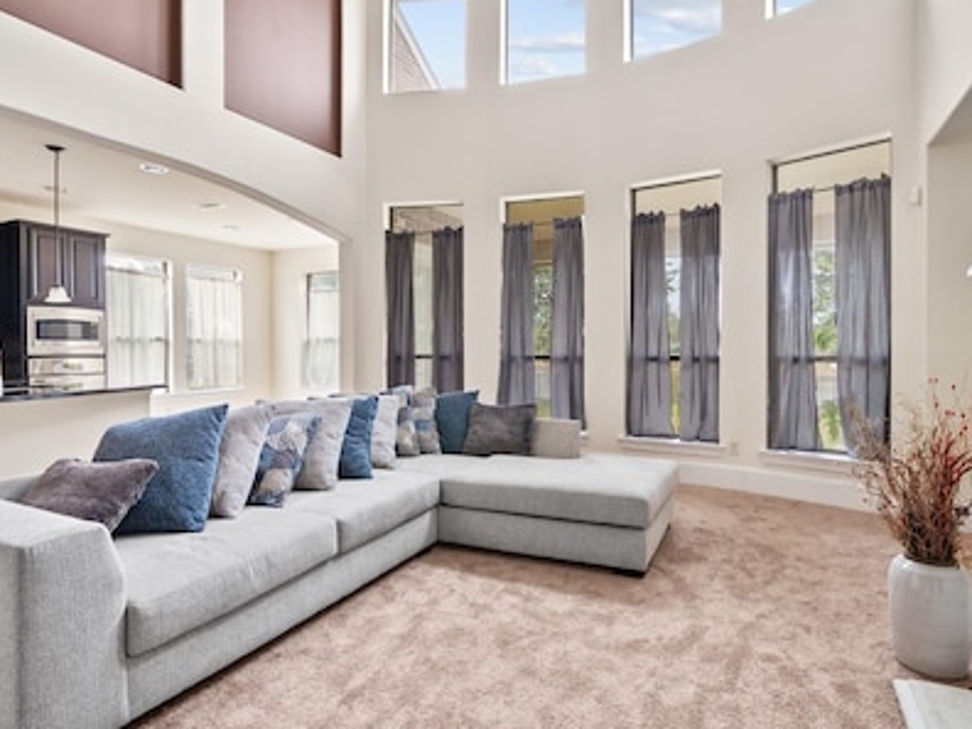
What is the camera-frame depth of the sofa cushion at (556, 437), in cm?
378.0
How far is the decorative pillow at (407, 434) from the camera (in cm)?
381.8
